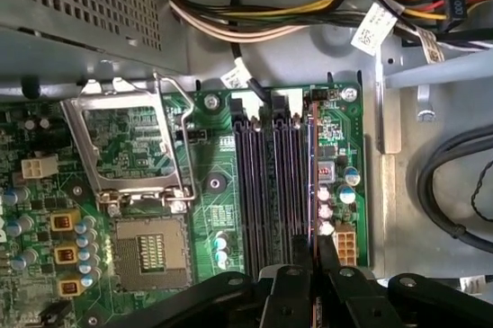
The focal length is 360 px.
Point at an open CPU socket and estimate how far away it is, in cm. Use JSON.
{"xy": [148, 251], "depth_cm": 19.3}
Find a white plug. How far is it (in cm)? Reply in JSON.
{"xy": [347, 242], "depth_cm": 18.4}
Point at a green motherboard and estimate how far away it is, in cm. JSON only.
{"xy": [212, 213], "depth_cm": 19.2}
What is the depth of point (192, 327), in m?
0.089
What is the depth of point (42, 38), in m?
0.079
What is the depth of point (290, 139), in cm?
18.2
